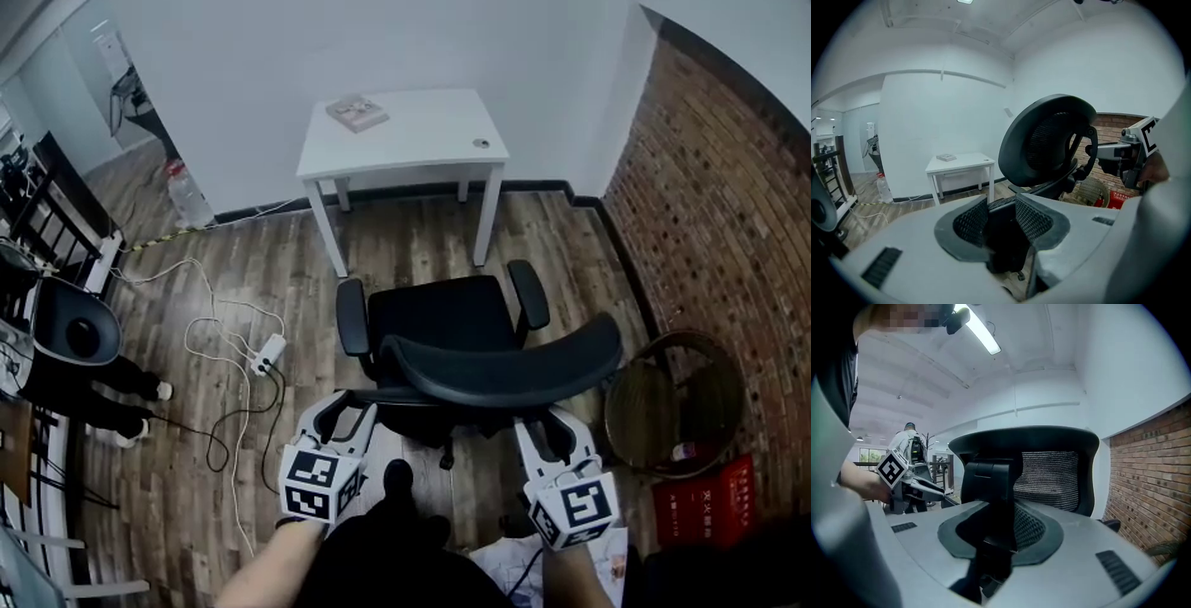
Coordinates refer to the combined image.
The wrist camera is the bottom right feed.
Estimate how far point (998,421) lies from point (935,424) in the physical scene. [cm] They're about 315 centimeters apart.
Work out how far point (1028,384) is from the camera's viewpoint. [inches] It's about 63 inches away.
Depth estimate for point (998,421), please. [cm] About 192 centimeters from the camera.
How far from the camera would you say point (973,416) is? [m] It's roughly 2.22 meters from the lens.
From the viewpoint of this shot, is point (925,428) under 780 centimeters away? Yes.
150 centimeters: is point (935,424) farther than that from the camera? Yes.
